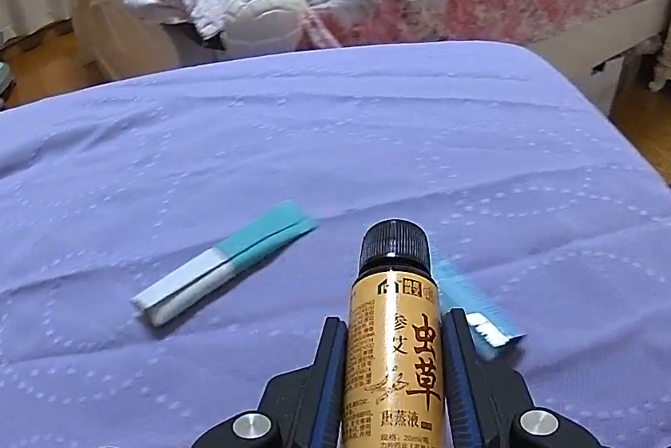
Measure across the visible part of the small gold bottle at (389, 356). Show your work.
True span ~ 2.1 cm
Opposite edges: (347, 356), (441, 356)
Apparent span = 441 - 347 = 94 px
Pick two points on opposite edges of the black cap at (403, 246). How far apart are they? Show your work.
True span ~ 1.8 cm
Opposite edges: (362, 246), (428, 246)
Apparent span = 428 - 362 = 66 px
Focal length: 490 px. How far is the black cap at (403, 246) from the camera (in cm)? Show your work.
Depth = focal length * true span / apparent span = 490 * 1.8 / 66 = 13.4 cm
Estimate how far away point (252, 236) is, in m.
0.225
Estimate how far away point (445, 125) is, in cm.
30.6
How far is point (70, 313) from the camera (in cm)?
19.2
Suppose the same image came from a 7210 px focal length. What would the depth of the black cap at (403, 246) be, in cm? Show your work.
Depth = focal length * true span / apparent span = 7210 * 1.8 / 66 = 196.6 cm
